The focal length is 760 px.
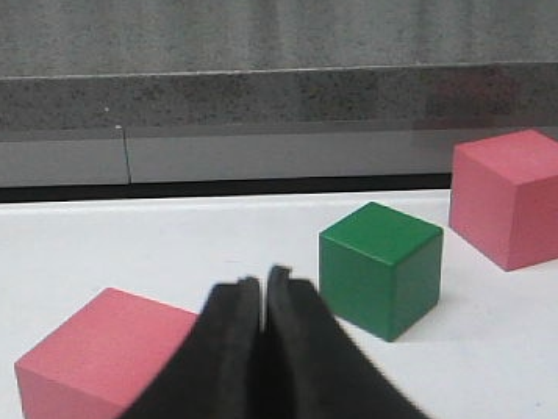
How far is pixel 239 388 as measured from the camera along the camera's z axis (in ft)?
0.30

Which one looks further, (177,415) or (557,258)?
(557,258)

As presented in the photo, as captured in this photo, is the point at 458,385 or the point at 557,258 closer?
the point at 458,385

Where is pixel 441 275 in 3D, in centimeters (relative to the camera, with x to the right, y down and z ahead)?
(9.8, 4.0, 46.9)

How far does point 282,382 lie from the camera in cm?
10.1

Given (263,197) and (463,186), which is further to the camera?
(263,197)

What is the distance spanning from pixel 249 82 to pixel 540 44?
0.21 meters

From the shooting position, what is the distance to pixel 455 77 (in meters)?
0.52

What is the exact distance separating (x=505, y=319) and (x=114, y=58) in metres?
0.32

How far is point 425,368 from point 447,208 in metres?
0.17

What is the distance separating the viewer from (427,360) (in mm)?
404

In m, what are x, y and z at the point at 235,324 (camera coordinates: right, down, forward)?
(-0.006, 0.016, 0.110)

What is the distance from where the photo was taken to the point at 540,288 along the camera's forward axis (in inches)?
17.96

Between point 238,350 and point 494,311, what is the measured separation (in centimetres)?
36.1

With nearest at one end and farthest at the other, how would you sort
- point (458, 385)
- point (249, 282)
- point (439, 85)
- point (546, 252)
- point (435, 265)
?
point (249, 282), point (458, 385), point (435, 265), point (546, 252), point (439, 85)

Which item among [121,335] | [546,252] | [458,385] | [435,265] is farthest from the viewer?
[546,252]

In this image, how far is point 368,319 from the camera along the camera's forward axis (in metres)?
0.42

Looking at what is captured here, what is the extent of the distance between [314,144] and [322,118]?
24mm

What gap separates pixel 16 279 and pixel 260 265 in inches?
5.95

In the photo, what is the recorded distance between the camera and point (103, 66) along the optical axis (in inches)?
20.92

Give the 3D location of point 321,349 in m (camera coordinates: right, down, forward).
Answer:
(0.005, 0.017, 0.098)

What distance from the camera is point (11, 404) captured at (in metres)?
0.38

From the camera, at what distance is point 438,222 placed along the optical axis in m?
0.53
